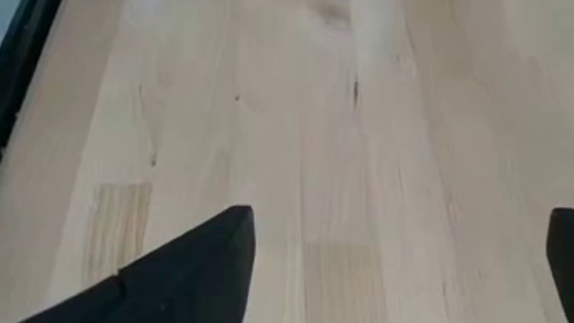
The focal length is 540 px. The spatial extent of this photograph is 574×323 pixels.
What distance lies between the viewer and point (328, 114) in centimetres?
39.4

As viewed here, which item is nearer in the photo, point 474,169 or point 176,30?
point 474,169

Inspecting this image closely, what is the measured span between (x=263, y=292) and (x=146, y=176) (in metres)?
0.11

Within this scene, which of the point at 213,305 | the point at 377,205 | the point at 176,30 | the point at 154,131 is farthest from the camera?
the point at 176,30

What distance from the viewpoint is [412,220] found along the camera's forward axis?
1.128 ft

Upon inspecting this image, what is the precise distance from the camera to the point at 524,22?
18.05 inches

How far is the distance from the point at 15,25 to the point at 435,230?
1.137 feet

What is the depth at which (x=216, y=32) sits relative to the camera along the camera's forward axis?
1.446 feet

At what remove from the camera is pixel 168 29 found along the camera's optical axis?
1.451 feet

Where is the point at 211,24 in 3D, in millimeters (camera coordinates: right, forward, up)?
(-59, 446, 111)

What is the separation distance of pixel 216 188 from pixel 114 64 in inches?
5.38

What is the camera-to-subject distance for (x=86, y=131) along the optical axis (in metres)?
0.38

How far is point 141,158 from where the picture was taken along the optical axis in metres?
0.37

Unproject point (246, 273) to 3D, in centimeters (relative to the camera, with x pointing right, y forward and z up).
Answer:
(-0.7, 10.4, -2.1)

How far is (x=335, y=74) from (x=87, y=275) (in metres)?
0.22

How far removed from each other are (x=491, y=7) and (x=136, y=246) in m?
0.36

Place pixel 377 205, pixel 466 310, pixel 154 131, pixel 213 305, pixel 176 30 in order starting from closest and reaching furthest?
pixel 213 305 < pixel 466 310 < pixel 377 205 < pixel 154 131 < pixel 176 30

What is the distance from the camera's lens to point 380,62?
0.42 meters

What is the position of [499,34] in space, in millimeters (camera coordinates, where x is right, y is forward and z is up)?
(184, 449, 110)

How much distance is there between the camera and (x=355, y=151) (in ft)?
1.23

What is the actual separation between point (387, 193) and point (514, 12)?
23.8 centimetres

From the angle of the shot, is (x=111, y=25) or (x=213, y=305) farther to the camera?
(x=111, y=25)

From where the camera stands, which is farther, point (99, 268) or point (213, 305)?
point (99, 268)
